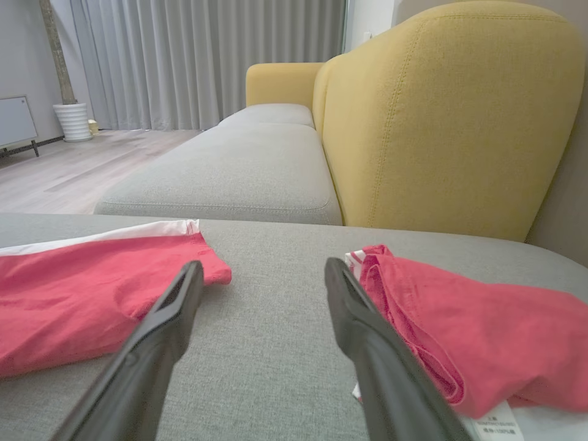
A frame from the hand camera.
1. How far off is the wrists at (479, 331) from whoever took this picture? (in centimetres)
20.4
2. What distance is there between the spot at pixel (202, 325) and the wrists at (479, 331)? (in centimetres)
20.0
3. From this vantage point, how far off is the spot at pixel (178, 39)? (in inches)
132.3
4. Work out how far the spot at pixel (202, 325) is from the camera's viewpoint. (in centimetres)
23.9
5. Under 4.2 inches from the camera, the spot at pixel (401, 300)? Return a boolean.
false
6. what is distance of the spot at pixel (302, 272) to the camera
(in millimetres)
319
